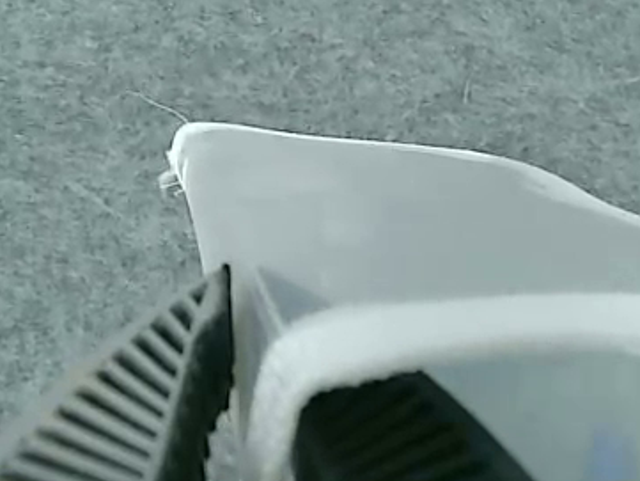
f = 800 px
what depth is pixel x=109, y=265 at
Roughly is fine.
330 mm.
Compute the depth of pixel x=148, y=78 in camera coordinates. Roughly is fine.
378 mm.
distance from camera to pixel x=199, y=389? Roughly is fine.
113 mm.
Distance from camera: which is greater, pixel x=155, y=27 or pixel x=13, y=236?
Pixel x=155, y=27.
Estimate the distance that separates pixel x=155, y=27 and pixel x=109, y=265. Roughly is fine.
132 mm.
